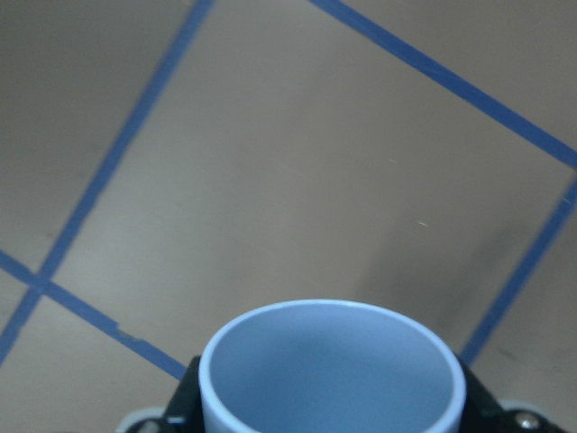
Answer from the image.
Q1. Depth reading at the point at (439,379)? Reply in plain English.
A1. The camera is 13.7 cm from the point at (439,379).

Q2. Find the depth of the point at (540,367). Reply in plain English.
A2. It's roughly 25.7 cm from the lens.

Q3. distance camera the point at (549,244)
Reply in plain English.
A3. 25.3 cm or so.

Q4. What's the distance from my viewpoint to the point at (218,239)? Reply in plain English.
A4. That's 25.8 cm.

